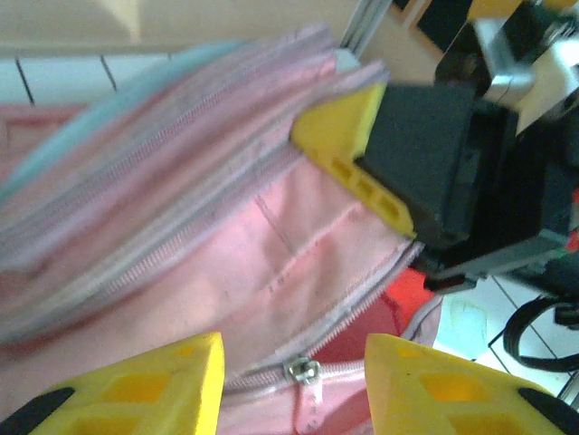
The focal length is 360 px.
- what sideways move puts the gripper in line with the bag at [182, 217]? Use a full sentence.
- For the fingers to line up with the bag at [182, 217], the hand should shift 4.3cm to the left.
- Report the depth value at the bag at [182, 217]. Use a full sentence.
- The range from the camera to the bag at [182, 217] is 13.8cm.
